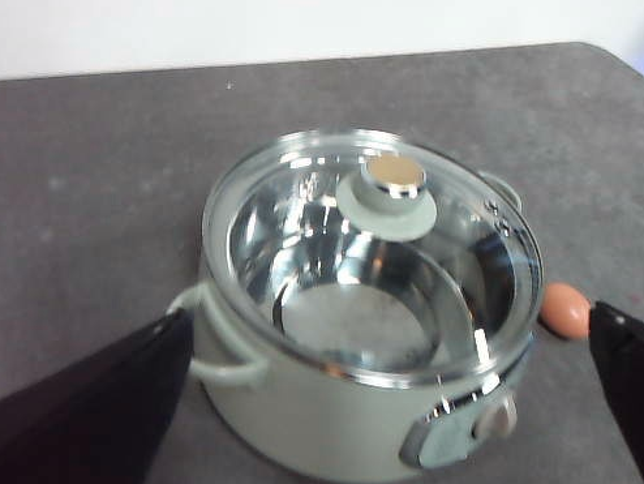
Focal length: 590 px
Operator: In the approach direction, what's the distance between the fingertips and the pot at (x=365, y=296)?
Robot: 34.4cm
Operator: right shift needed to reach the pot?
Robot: no
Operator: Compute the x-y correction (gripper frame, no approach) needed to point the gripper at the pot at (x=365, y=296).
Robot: left: 2.3cm, then down: 18.5cm
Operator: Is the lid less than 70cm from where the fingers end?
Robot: yes
